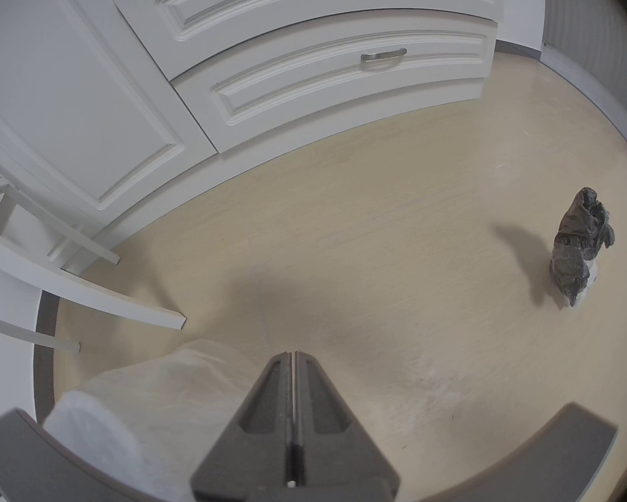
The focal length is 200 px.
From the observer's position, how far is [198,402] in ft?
0.780

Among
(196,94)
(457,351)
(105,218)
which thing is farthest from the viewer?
(105,218)

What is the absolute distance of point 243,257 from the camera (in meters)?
0.356

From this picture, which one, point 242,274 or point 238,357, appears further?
point 242,274

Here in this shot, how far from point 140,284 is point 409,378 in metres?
0.575

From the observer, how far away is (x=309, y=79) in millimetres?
318

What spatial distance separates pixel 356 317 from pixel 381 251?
0.109 metres

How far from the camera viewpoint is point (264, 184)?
429 mm

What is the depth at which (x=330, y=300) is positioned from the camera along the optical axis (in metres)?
0.296

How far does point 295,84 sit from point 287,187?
0.685 feet

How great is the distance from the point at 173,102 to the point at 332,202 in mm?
350

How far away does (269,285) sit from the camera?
32.4cm

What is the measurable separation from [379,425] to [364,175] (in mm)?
414

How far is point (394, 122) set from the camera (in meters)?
0.443

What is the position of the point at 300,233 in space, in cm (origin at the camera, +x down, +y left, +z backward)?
(-3.0, 2.2, -35.5)

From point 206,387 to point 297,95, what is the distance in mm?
547

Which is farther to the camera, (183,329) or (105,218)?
(105,218)

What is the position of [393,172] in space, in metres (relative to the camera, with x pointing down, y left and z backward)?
(-0.153, -0.160, -0.376)

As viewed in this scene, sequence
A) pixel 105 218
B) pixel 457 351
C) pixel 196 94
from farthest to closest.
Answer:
pixel 105 218, pixel 196 94, pixel 457 351

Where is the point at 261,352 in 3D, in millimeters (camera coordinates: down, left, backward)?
(154, 76, -278)

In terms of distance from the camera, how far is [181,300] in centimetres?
34.1

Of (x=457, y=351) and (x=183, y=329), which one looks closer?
(x=457, y=351)

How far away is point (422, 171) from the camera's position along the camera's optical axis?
0.365 m
